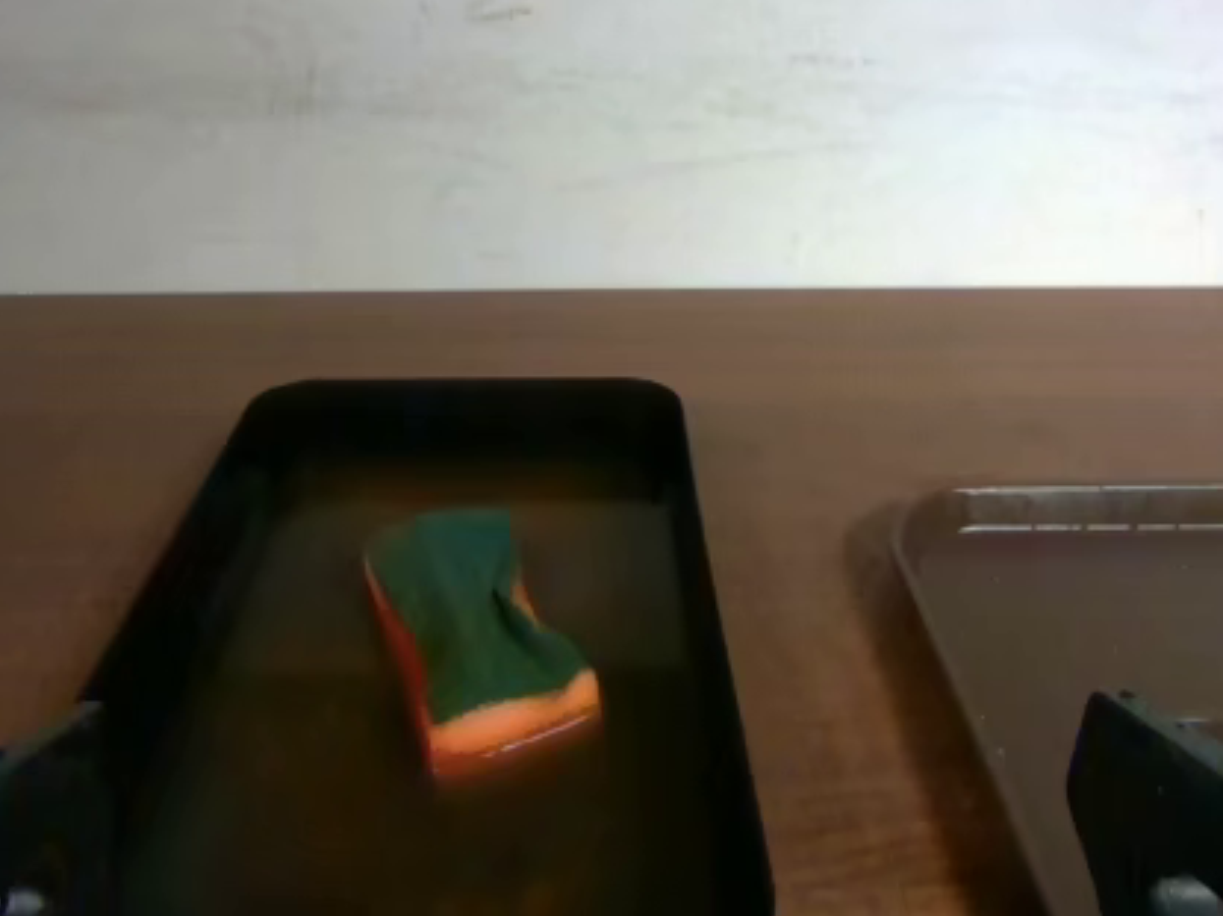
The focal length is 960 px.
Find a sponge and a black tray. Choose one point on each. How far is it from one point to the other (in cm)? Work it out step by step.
Sponge: pixel (496, 675), depth ≈ 29.7 cm
Black tray: pixel (299, 837), depth ≈ 27.6 cm
Difference across the image ≈ 6.9 cm
Depth difference = 29.7 - 27.6 = 2.1 cm
Straight-line distance = √(difference across the image² + depth difference²) = √(6.9² + 2.1²) = 7.2 cm
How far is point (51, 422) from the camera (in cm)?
48.3
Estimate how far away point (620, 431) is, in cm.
43.9
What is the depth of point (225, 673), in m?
0.331
